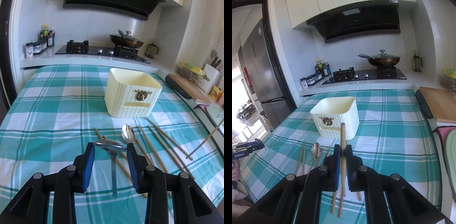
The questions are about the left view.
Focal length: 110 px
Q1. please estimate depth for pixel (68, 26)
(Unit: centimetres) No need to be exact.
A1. 89 centimetres

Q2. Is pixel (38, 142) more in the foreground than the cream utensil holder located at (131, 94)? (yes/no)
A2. yes

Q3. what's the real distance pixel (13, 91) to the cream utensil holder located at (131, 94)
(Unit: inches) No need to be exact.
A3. 31 inches

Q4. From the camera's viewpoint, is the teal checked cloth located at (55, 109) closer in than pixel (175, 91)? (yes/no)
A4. yes

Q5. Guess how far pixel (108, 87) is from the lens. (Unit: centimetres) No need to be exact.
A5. 39 centimetres

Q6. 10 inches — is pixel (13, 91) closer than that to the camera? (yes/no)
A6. no

